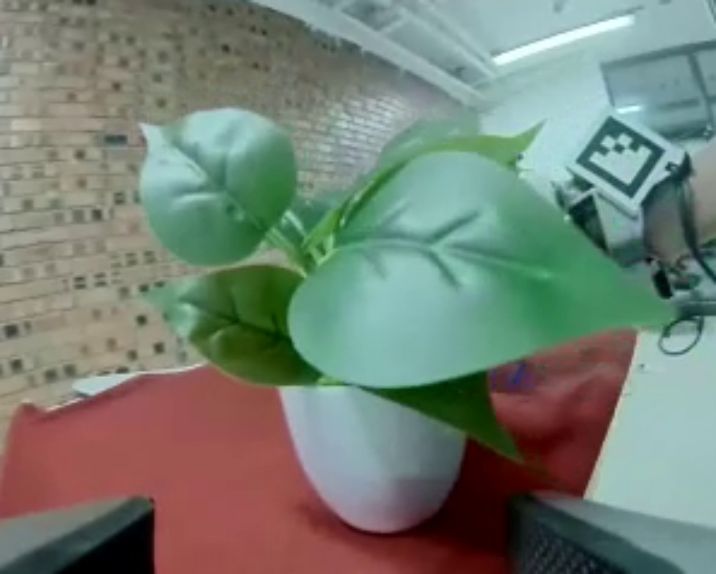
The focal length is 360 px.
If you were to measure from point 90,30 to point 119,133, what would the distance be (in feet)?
1.888

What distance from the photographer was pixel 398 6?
2.546 metres

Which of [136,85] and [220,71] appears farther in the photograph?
[220,71]

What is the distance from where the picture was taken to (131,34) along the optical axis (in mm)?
1454

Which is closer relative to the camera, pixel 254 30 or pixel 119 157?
pixel 119 157

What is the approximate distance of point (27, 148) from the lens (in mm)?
1127

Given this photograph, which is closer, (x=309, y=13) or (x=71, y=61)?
(x=71, y=61)

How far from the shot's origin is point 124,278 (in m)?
1.402

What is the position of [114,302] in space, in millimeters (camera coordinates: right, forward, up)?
(-1021, 1362, -54)

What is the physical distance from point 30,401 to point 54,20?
5.532ft

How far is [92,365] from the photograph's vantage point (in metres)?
1.270

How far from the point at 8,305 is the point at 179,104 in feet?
3.997

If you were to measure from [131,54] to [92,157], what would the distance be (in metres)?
0.598

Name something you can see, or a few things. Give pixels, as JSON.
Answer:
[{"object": "white flower pot", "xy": [377, 454]}]

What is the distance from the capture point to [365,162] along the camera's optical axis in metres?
2.662

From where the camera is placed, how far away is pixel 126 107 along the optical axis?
1443mm

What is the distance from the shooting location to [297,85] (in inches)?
88.34

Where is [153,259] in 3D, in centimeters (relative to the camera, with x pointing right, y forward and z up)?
(-91.2, 150.4, 13.4)
